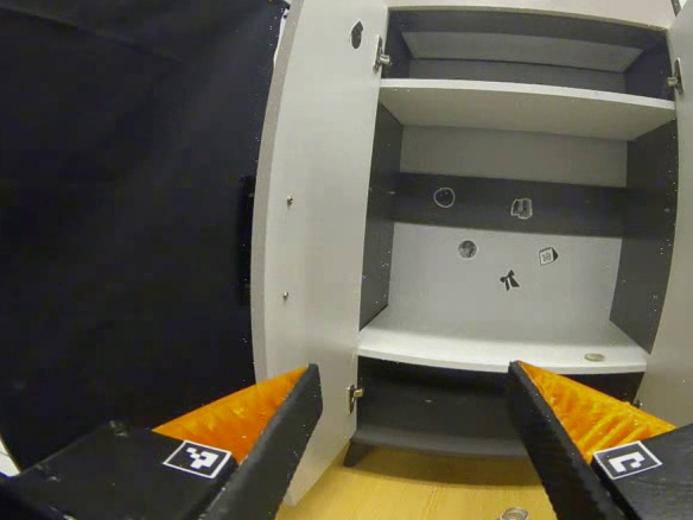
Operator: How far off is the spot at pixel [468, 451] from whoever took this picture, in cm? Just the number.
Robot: 57.0
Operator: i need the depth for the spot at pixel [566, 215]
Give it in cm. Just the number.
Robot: 68.2
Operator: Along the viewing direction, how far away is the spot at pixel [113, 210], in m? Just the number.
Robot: 0.819
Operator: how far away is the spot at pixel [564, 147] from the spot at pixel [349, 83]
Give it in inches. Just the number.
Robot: 19.8
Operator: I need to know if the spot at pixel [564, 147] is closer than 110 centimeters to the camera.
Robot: yes
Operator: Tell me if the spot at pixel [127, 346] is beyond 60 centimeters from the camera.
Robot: yes
